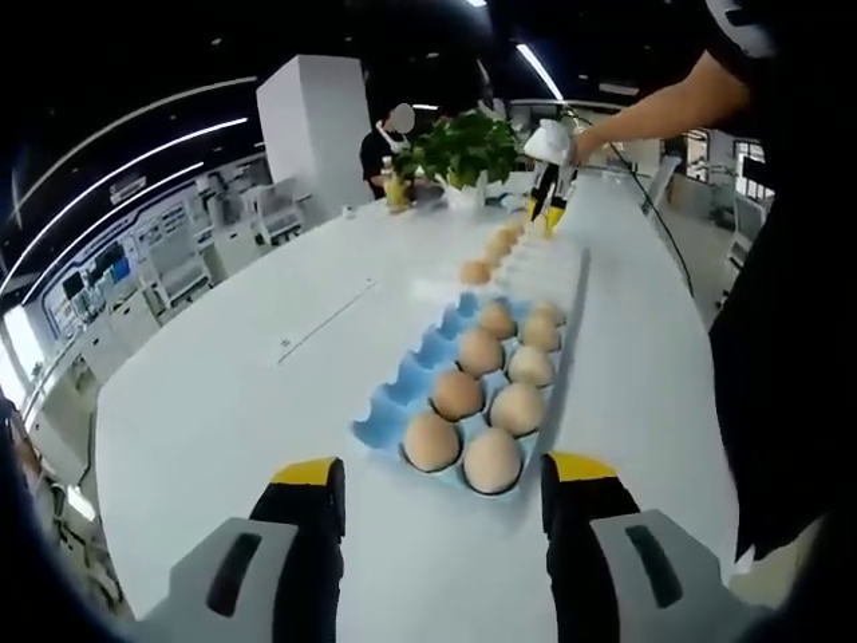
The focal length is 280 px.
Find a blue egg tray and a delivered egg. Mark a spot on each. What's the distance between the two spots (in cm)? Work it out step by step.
Blue egg tray: at (397, 401), depth: about 24.5 cm
Delivered egg: at (457, 398), depth: about 21.7 cm
Gap in the image plane: about 5.2 cm
Depth gap = 24.5 - 21.7 = 2.8 cm
Distance = sqrt(gap in the image plane^2 + depth gap^2) = sqrt(5.2^2 + 2.8^2) = 5.9 cm
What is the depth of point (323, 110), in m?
2.291
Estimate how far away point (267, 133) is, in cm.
248.2
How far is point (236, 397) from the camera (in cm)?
30.2
